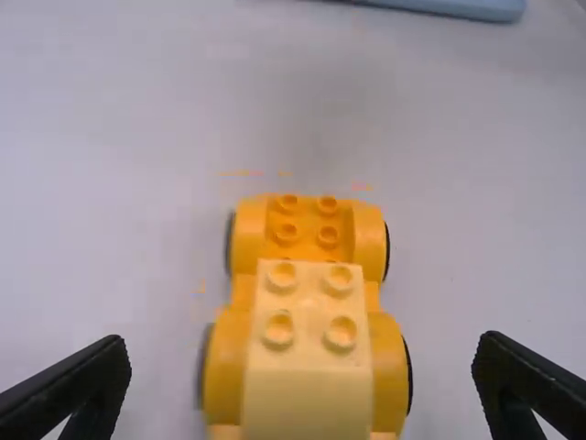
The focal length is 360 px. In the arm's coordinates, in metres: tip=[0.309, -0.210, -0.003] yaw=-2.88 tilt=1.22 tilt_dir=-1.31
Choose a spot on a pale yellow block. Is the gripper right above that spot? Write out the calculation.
Pale yellow block: at (309, 393)
Where the gripper would land: (302, 353)
Offset right in the picture ~ 0.002 m
Offset up in the picture ~ -0.010 m
Picture right, in the arm's axes = (cos(yaw), sin(yaw)) = (cos(-2.88), sin(-2.88)) = (-0.966, -0.259)
Picture up, in the arm's axes = (-sin(yaw), cos(yaw)) = (0.259, -0.966)
Move = offset right * picture right + offset up * picture up = 0.002 * (-0.966, -0.259) + (-0.010) * (0.259, -0.966) = (-0.005, 0.009) m
Target = tip + move = (0.309, -0.210) + (-0.005, 0.009) = (0.304, -0.201) m
Length of the move = sqrt((-0.005)**2 + 0.009**2) = 0.010 m
Lined up (within 0.02 m)? 0.010 < 0.02, so yes
